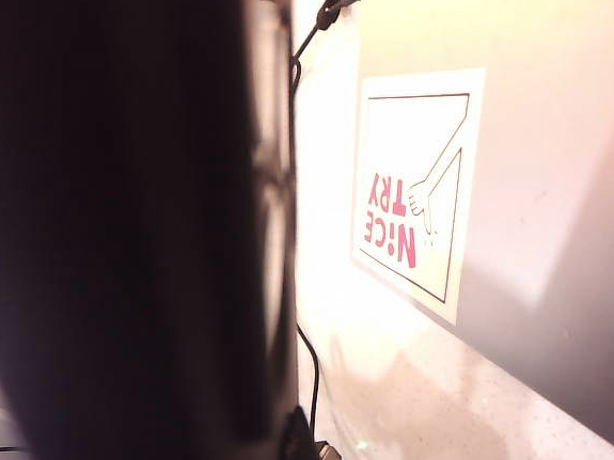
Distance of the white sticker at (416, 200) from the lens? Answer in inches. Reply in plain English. Roughly 7.9 inches.
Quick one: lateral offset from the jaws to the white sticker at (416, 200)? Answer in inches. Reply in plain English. Something like 1.9 inches to the right.
